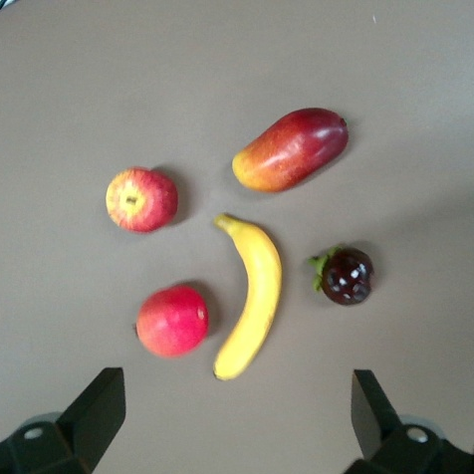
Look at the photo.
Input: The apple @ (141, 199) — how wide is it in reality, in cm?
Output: 7.2 centimetres
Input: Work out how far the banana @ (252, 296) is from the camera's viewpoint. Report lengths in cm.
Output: 41.9 centimetres
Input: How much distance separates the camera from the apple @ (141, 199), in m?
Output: 0.391 metres
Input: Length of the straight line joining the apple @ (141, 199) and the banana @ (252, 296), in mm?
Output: 153 millimetres
